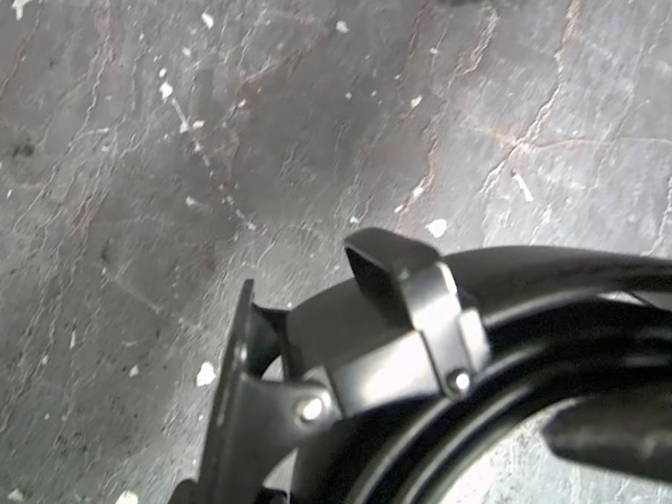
Operator: how far between the point at x=643, y=470 and the buckle located at x=401, y=335
Options: 0.02 m | 0.18 m | 0.04 m | 0.08 m
Robot: 0.04 m
Operator: How much more distant than the buckle located at x=401, y=335 is the point at x=141, y=315?
Options: 0.19 m | 0.12 m
Robot: 0.12 m
Operator: Camera-to-point at x=332, y=240 range?
Options: 0.10 m | 0.45 m | 0.21 m | 0.97 m
Robot: 0.21 m
